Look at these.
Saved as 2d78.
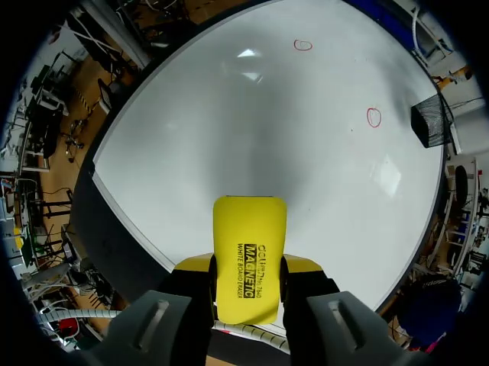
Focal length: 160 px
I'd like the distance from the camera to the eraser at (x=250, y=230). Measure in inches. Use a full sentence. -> The eraser at (x=250, y=230) appears at a camera distance of 3.7 inches.
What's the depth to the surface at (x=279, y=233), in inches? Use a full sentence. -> The surface at (x=279, y=233) has a depth from the camera of 3.8 inches.
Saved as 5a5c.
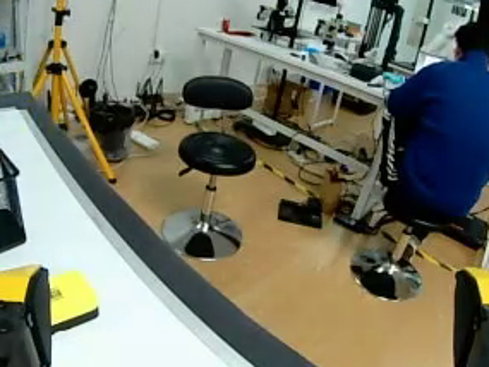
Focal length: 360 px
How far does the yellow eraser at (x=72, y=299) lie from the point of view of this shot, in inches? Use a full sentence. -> The depth of the yellow eraser at (x=72, y=299) is 12.2 inches.
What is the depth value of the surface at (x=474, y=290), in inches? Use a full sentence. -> As far as I can tell, the surface at (x=474, y=290) is 3.2 inches from the camera.
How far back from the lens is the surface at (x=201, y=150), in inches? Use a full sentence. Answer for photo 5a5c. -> From where the picture was taken, the surface at (x=201, y=150) is about 55.6 inches away.
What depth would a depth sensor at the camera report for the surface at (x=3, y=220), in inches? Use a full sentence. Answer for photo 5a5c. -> The surface at (x=3, y=220) has a depth from the camera of 13.6 inches.
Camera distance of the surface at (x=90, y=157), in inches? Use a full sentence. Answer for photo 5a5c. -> The surface at (x=90, y=157) sits 77.3 inches from the camera.
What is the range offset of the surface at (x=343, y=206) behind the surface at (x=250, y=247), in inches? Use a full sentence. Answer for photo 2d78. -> From the viewpoint, the surface at (x=343, y=206) is farther than the surface at (x=250, y=247) by approximately 3.1 inches.
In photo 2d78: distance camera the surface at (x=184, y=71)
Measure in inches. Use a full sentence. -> Measured from the camera, the surface at (x=184, y=71) is 7.0 inches away.
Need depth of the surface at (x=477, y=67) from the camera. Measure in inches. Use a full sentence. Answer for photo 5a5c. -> The camera depth at the surface at (x=477, y=67) is 43.8 inches.
